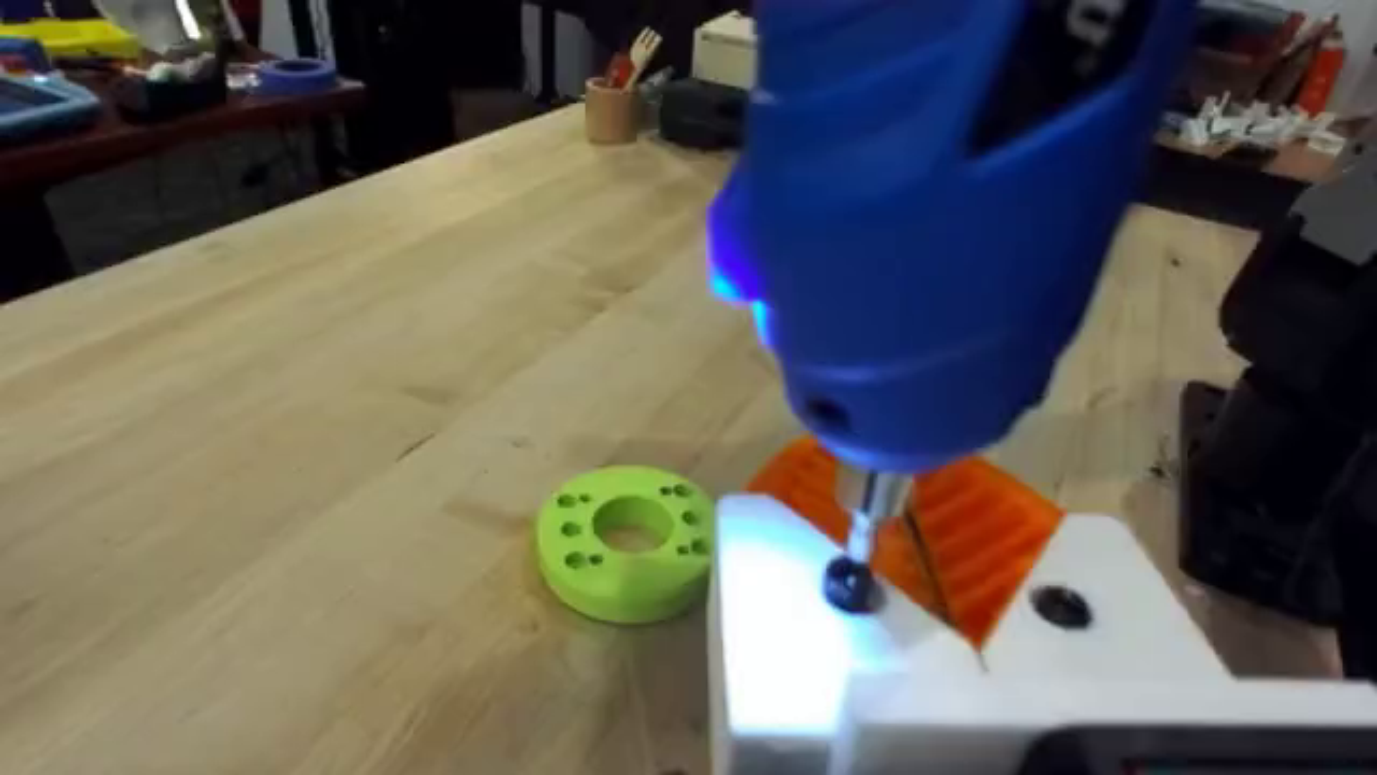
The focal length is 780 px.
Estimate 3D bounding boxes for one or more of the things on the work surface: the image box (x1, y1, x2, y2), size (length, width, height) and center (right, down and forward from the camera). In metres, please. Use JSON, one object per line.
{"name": "lime green plastic ring", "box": [536, 465, 712, 624], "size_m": [0.079, 0.078, 0.021], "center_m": [-0.030, 0.075, 0.366]}

